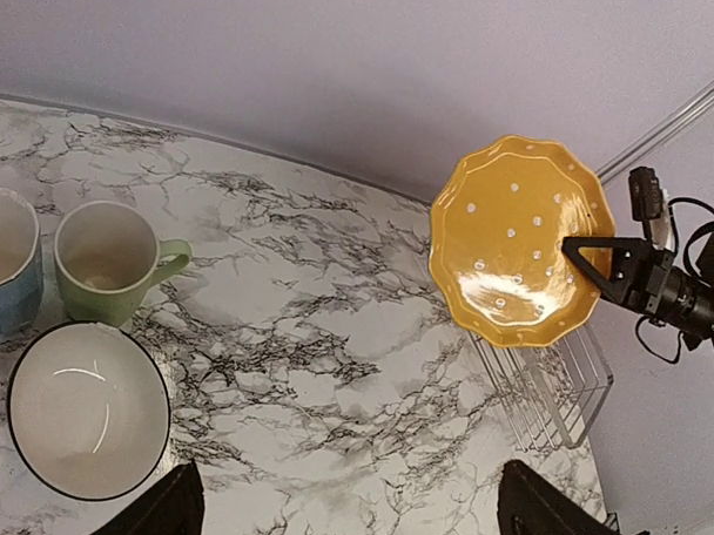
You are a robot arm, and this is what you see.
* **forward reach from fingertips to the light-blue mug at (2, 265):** 17.3 centimeters
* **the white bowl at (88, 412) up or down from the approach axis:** down
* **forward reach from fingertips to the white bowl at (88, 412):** 12.1 centimeters
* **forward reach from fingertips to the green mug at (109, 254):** 22.2 centimeters
